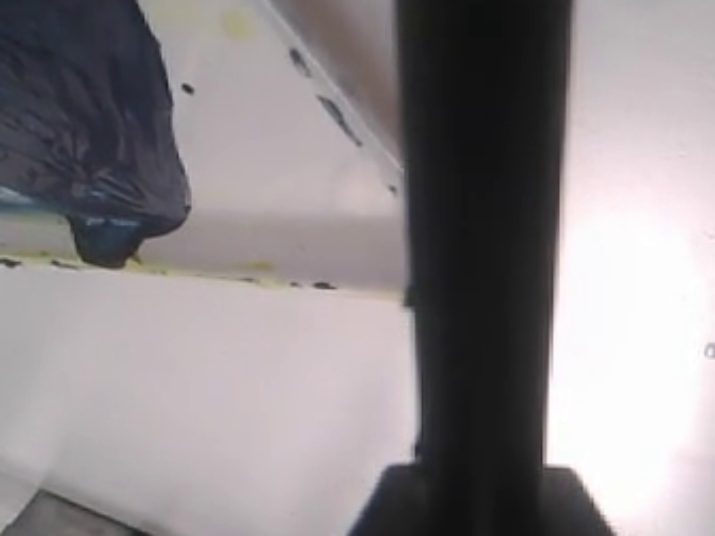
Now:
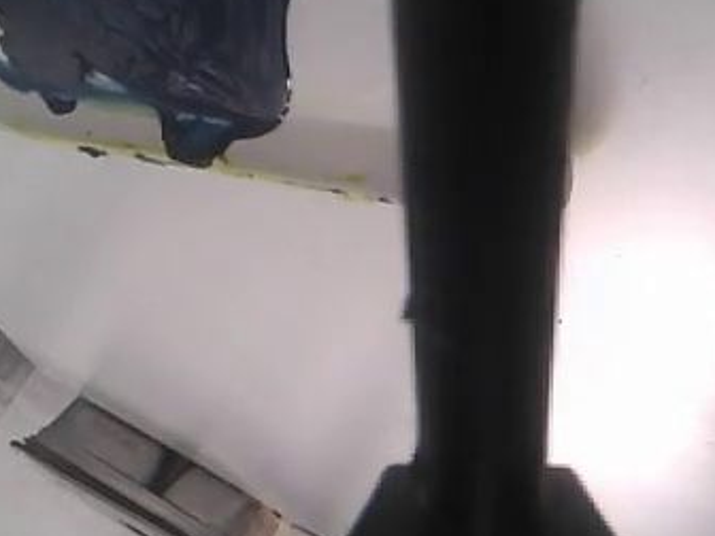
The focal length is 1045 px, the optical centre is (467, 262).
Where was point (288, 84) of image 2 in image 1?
[186, 184]
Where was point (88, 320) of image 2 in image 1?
[36, 416]
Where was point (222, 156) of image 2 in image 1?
[134, 256]
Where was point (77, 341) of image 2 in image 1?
[29, 437]
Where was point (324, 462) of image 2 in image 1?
[291, 528]
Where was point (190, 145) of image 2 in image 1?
[103, 248]
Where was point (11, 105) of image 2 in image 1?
out of view
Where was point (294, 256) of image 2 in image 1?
[224, 340]
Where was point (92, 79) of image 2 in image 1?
out of view
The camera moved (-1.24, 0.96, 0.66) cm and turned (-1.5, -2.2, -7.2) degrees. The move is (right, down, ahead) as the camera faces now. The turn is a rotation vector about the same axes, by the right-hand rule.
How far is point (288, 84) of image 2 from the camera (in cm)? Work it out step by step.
Match in image 1: (186, 184)
Lens distortion: small
Without the rotation = (186, 184) rotated by (1.5, 2.2, 7.2) degrees = (241, 125)
Parallax in x = 241 - 288 = -47 px
Pixels from centre = 241 - 467 = -226 px
Depth = (focal length × move right - pixels from centre × move ahead) / parallax = (1045 × (-1.24) - (-226) × 0.66) / (-47) = (-1295.8 - (-149.16)) / (-47) = -1146.64 / (-47) = 24.4 cm
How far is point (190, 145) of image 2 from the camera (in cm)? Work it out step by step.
Match in image 1: (103, 248)
Lens distortion: small
Without the rotation = (103, 248) rotated by (1.5, 2.2, 7.2) degrees = (153, 179)
Parallax in x = 153 - 190 = -37 px
Pixels from centre = 153 - 467 = -314 px
Depth = (focal length × move right - pixels from centre × move ahead) / parallax = (1045 × (-1.24) - (-314) × 0.66) / (-37) = (-1295.8 - (-207.24)) / (-37) = -1088.56 / (-37) = 29.4 cm
